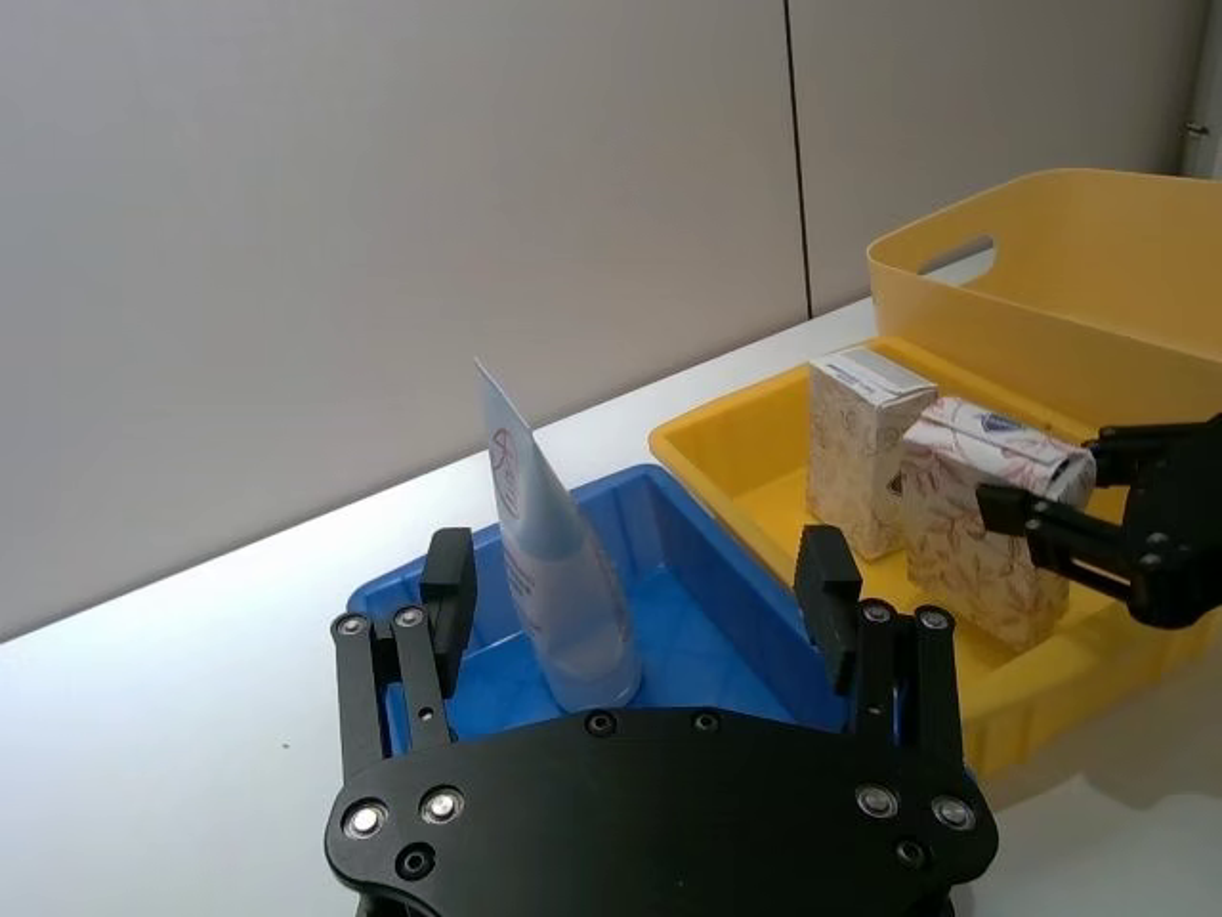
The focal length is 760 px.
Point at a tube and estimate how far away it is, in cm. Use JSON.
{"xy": [554, 564], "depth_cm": 27.4}
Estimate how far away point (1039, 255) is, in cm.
51.3
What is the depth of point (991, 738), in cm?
27.7
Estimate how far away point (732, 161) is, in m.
0.54
